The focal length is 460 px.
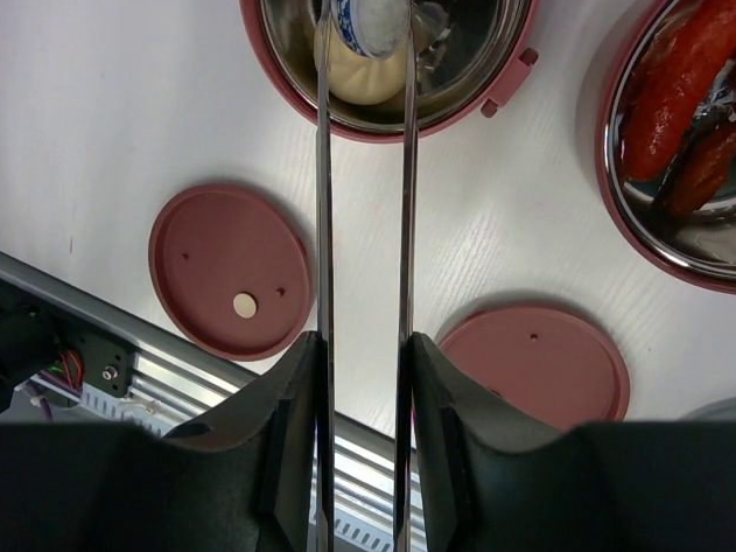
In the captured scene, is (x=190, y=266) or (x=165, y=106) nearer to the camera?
(x=165, y=106)

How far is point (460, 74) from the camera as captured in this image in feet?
0.851

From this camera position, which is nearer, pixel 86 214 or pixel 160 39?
pixel 160 39

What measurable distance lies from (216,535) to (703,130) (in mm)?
297

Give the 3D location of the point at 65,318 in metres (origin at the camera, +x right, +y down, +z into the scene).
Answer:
(-0.288, 0.040, 0.432)

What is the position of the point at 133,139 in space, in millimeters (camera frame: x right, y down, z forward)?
(-179, -104, 348)

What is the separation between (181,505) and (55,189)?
1.429 ft

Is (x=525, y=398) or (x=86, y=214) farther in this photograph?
(x=86, y=214)

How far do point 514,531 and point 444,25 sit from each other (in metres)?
0.269

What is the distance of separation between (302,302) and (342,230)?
0.213 feet

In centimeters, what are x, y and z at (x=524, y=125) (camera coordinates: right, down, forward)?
(9.4, -9.1, 27.5)

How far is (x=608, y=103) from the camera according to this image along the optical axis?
0.179 meters

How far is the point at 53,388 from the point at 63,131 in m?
0.290

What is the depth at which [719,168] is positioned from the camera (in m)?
0.237

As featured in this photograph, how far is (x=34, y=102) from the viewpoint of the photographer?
1.176ft

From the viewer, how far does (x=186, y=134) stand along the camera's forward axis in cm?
33.5

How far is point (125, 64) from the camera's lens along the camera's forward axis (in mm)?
327

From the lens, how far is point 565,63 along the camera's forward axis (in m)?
0.257

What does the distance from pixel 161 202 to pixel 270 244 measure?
0.100 meters

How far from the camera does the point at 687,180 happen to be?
24.6cm

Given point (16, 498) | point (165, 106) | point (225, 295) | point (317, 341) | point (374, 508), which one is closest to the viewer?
point (16, 498)

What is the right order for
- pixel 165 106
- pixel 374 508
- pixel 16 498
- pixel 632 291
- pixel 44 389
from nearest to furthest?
pixel 16 498 → pixel 632 291 → pixel 165 106 → pixel 374 508 → pixel 44 389

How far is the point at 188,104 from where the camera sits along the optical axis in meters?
0.326
